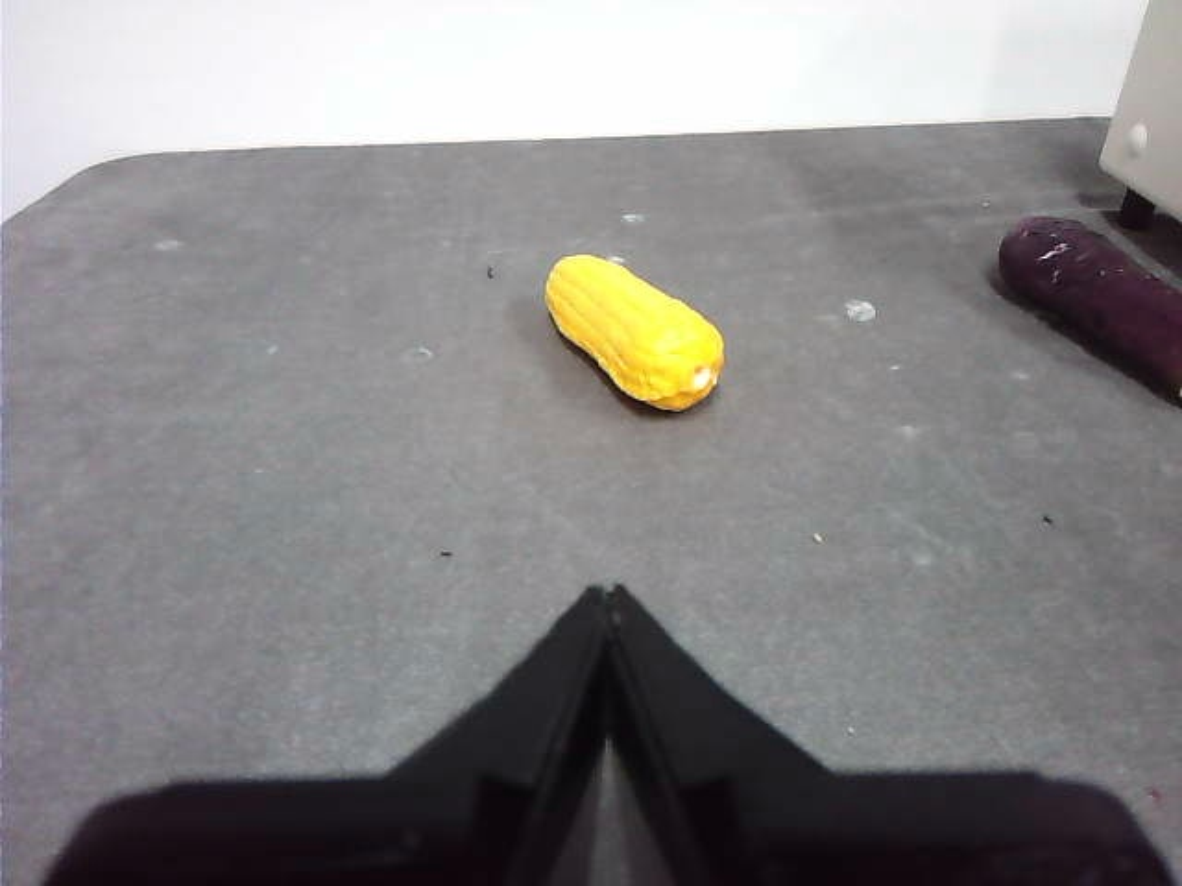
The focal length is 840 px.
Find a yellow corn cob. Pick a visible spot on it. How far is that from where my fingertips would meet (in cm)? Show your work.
Where the fingertips would meet: at (611, 645), depth ≈ 12.3 cm
Yellow corn cob: at (632, 331), depth ≈ 36.1 cm
Forward = object depth - fingertip depth = 36.1 - 12.3 = 23.8 cm
Right of the fingertips ≈ 1.1 cm
Down from the fingertips ≈ -7.9 cm
Distance = √(forward² + right² + down²) = √(23.8² + 1.1² + (-7.9)²) = 25.1 cm
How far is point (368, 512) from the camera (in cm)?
31.9
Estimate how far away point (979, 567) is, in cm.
29.0
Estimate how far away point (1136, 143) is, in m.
0.499
